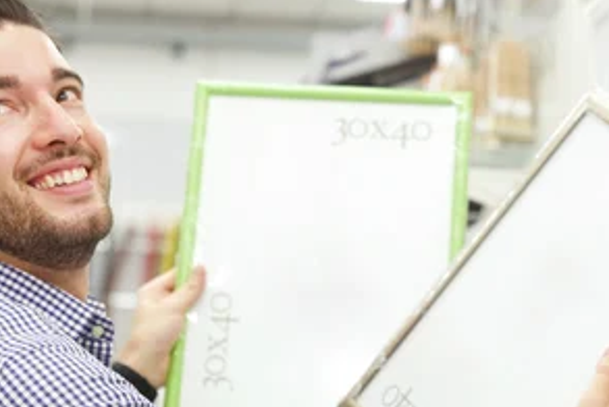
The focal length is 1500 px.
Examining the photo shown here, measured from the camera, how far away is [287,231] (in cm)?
223

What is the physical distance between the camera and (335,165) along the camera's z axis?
88.5 inches

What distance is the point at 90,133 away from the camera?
1.82 metres

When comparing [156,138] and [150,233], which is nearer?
[150,233]

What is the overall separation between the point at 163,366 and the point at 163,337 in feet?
0.15

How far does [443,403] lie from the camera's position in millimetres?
1789

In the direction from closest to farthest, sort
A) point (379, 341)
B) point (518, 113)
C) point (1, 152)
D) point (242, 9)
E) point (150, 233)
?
point (1, 152) < point (379, 341) < point (518, 113) < point (150, 233) < point (242, 9)

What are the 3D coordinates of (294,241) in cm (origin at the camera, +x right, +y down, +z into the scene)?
(-2, 6, 222)

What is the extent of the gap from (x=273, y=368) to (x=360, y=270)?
19 centimetres

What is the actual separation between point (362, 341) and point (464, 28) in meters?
1.99

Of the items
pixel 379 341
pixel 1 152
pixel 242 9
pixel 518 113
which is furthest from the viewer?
pixel 242 9

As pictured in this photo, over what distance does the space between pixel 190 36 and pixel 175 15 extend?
197 mm

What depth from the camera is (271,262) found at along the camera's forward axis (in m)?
2.21

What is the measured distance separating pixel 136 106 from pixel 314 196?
9.12m

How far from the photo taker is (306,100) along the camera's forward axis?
89.9 inches

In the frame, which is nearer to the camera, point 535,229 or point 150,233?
point 535,229

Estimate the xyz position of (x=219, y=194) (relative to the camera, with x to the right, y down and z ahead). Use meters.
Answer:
(-0.13, -0.01, 2.25)

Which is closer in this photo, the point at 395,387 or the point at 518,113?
the point at 395,387

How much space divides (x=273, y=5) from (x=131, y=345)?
864 cm

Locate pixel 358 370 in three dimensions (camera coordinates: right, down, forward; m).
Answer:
(0.08, 0.24, 2.15)

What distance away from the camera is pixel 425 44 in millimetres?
4302

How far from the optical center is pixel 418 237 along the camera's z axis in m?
2.20

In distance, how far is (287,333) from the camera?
217cm
